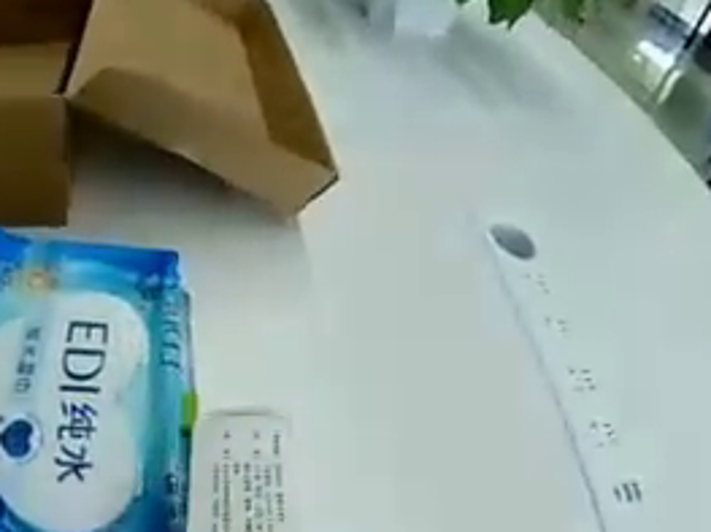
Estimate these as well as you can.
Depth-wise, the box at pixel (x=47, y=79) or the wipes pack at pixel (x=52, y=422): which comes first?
The wipes pack

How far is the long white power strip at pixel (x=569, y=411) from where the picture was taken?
34.7 centimetres

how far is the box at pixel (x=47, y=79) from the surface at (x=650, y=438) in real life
54.5 centimetres

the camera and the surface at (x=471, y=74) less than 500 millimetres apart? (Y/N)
N

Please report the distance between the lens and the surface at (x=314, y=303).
33.2 centimetres

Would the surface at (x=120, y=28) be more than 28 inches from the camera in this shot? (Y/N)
N

